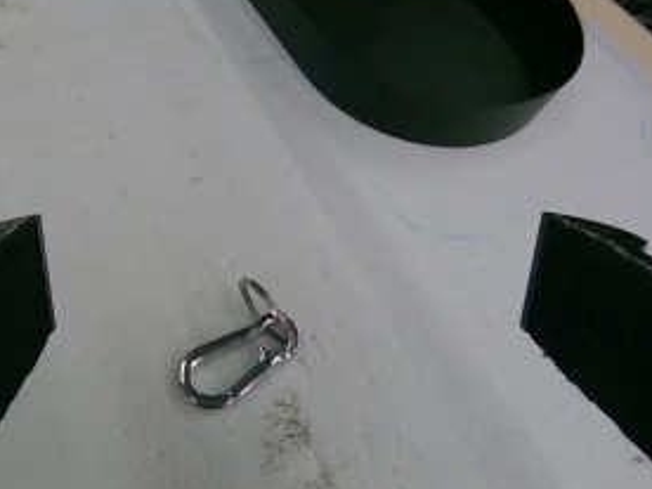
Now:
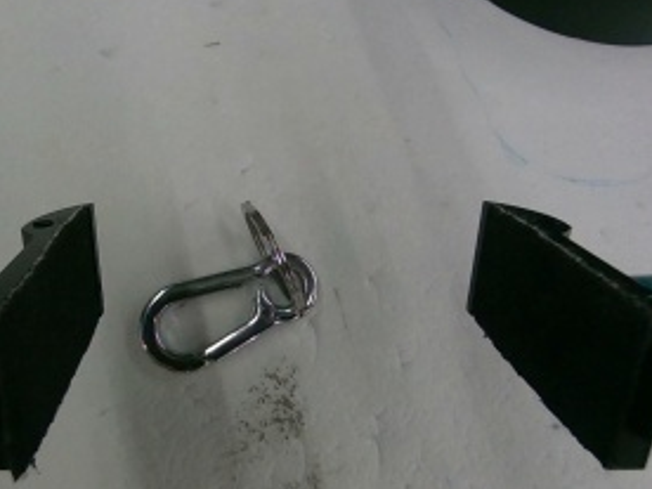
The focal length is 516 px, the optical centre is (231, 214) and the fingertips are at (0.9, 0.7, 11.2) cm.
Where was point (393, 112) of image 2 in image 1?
[327, 209]
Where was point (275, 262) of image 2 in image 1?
[271, 317]
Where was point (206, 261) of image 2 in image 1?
[218, 328]
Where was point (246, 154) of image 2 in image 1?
[232, 251]
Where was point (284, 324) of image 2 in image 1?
[281, 364]
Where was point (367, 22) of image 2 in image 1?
[297, 153]
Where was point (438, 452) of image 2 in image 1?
[408, 439]
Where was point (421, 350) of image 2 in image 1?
[381, 369]
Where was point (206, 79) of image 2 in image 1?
[195, 204]
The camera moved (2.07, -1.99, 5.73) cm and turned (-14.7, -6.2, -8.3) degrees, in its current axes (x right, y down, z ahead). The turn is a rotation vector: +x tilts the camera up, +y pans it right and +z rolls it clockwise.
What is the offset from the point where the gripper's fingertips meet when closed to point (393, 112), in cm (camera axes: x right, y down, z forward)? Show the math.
In image 1: (327, 209)
Lens distortion: small
With the camera's turn undone = (327, 209) rotated by (14.7, 6.2, 8.3) degrees = (400, 91)
Parallax in y = 91 - 112 = -21 px
Pixels from centre = 91 - 214 = -123 px
Depth = (focal length * move down - pixels from centre * move ahead) / parallax = (516 * (-1.99) - (-123) * 5.73) / (-21) = (-1026.84 - (-704.79)) / (-21) = -322.05 / (-21) = 15.3 cm
Right of the camera = (x - centre x) * depth / focal length = (393 - 231) * 15.3 / 516 = 4.8 cm
Down from the camera = (y - centre y) * depth / focal length = (112 - 214) * 15.3 / 516 = -3.0 cm
Offset = (right, down, depth) - fingertips = (4.8, -3.0, 15.3) - (0.9, 0.7, 11.2) = (3.9, -3.7, 4.1) cm
Would the fingertips close on that exact spot? no
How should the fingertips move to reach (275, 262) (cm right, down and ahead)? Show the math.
In image 1: (271, 317)
Lens distortion: small
With the camera's turn undone = (271, 317) rotated by (14.7, 6.2, 8.3) degrees = (321, 193)
Parallax in y = 193 - 262 = -69 px
Pixels from centre = 193 - 214 = -21 px
Depth = (focal length * move down - pixels from centre * move ahead) / parallax = (516 * (-1.99) - (-21) * 5.73) / (-69) = (-1026.84 - (-120.33)) / (-69) = -906.51 / (-69) = 13.1 cm
Right of the camera = (x - centre x) * depth / focal length = (275 - 231) * 13.1 / 516 = 1.1 cm
Down from the camera = (y - centre y) * depth / focal length = (262 - 214) * 13.1 / 516 = 1.2 cm
Offset = (right, down, depth) - fingertips = (1.1, 1.2, 13.1) - (0.9, 0.7, 11.2) = (0.2, 0.5, 1.9) cm
Would the fingertips close on that exact spot? no
